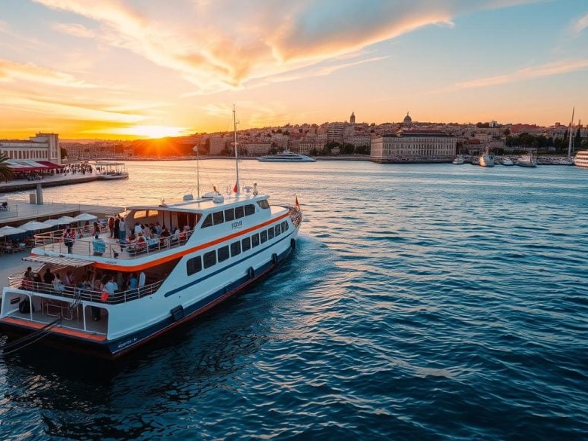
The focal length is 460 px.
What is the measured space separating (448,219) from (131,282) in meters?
35.9

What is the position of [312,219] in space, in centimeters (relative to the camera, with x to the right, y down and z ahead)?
(177, -7, 4447)

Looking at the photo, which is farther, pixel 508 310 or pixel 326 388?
pixel 508 310

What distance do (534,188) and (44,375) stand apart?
81381 mm

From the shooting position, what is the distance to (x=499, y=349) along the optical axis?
1566cm

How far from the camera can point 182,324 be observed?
17308 mm

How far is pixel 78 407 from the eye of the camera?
1209 cm

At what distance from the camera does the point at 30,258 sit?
1560 centimetres

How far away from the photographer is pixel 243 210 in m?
21.5

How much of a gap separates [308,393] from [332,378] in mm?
1180

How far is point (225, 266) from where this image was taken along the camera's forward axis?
19.7 m

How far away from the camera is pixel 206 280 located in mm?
18357

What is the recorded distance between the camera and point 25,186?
2628 inches

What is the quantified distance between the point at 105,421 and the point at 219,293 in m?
8.16

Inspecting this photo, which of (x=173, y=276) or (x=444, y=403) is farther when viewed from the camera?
(x=173, y=276)

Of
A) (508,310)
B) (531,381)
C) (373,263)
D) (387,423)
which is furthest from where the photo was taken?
(373,263)

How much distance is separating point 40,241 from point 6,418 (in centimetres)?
1694

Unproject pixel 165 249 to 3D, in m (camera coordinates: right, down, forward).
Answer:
(-4.81, 1.07, 16.83)

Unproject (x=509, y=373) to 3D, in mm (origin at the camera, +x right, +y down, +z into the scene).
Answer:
(6527, 4637, 14106)

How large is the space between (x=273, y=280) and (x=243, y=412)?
460 inches

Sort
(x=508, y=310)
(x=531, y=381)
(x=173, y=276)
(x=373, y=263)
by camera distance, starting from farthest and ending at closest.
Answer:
(x=373, y=263), (x=508, y=310), (x=173, y=276), (x=531, y=381)

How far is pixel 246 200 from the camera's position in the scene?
21.9 metres

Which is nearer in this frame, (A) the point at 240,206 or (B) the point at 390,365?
(B) the point at 390,365
